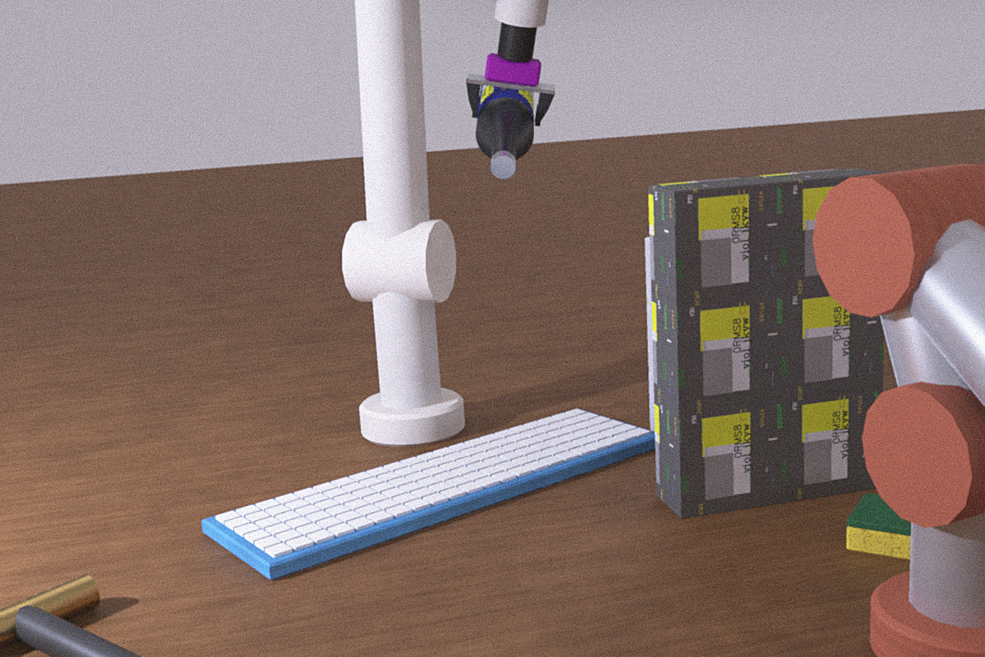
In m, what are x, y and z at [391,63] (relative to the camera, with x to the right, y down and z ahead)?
(-0.100, -0.263, 1.129)

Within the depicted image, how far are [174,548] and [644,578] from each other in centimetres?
39.8

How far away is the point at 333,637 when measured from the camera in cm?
79.5

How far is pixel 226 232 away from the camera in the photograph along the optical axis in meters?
2.931

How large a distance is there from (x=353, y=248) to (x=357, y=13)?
0.773 feet

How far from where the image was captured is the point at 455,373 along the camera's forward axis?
1458 millimetres

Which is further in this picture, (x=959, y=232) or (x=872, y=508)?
(x=872, y=508)

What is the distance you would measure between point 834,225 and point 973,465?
0.166m

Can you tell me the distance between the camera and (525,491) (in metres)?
1.035

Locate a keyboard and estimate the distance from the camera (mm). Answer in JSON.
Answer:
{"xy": [422, 491], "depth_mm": 1013}

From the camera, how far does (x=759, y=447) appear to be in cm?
96.4

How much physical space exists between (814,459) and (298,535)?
1.451 ft

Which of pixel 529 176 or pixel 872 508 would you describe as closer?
pixel 872 508

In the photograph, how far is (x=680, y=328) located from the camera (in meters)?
0.924

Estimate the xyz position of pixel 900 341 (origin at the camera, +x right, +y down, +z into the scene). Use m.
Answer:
(0.247, 0.008, 0.689)

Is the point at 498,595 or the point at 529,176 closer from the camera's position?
the point at 498,595

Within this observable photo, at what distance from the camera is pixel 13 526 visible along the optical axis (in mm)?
1033

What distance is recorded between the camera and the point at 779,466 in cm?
97.3
